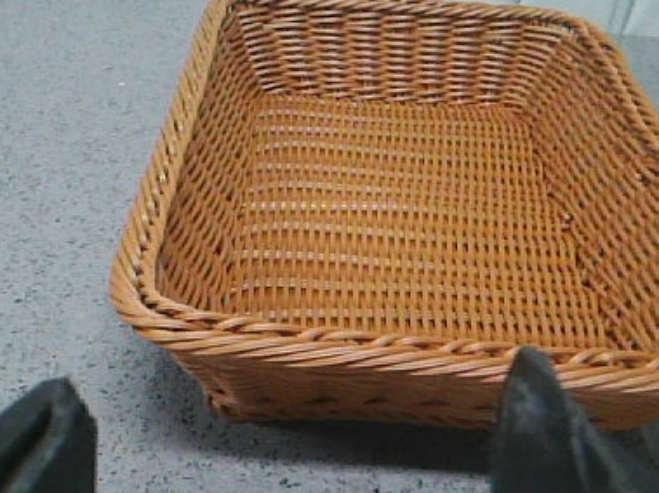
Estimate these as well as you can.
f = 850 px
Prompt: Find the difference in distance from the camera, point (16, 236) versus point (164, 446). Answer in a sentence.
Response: The extra depth of point (16, 236) over point (164, 446) is 9.9cm.

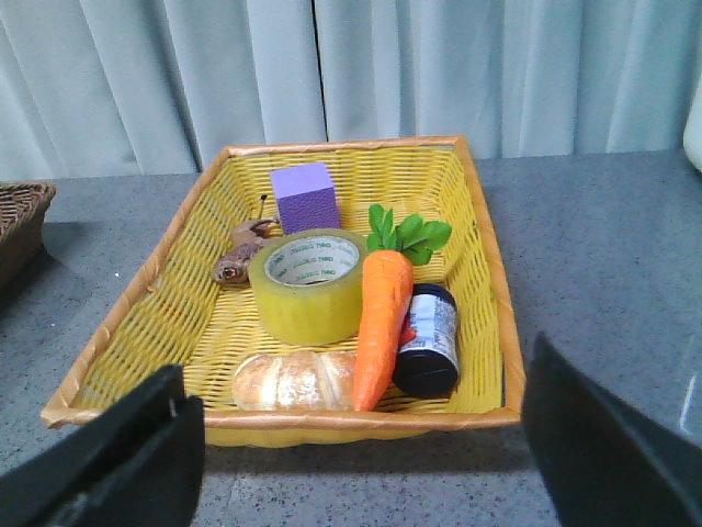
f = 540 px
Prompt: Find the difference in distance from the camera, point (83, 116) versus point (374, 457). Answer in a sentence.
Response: The extra depth of point (83, 116) over point (374, 457) is 39.2cm.

